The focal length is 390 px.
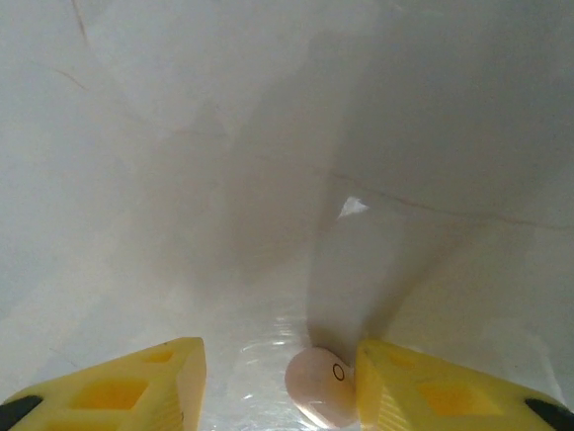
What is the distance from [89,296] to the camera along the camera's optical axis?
11.9 cm

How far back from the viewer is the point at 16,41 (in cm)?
7.2

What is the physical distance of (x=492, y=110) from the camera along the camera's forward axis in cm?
5.6

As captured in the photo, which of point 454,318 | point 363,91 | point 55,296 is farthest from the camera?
point 55,296

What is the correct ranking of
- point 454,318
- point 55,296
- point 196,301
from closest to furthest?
point 454,318, point 196,301, point 55,296

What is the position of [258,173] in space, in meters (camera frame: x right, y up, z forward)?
(-0.006, 0.008, 0.074)

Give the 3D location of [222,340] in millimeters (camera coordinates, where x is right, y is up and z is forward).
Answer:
(-19, -36, 111)

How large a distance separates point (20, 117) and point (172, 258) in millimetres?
46

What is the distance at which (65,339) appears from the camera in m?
0.14

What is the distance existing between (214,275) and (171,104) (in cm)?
4.3

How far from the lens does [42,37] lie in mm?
70

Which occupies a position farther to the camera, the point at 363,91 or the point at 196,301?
the point at 196,301

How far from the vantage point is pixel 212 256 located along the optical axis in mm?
91

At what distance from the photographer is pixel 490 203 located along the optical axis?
6.4cm

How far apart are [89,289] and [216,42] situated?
0.293ft

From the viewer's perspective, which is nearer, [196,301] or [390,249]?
[390,249]

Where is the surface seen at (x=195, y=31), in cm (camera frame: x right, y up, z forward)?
(-1.5, 2.9, 6.1)

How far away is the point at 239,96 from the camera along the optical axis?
6.6 centimetres

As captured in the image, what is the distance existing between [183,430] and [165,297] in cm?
4.0

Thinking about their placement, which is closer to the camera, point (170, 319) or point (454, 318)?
point (454, 318)

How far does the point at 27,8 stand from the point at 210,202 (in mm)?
48

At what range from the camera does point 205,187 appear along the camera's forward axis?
8.0 centimetres
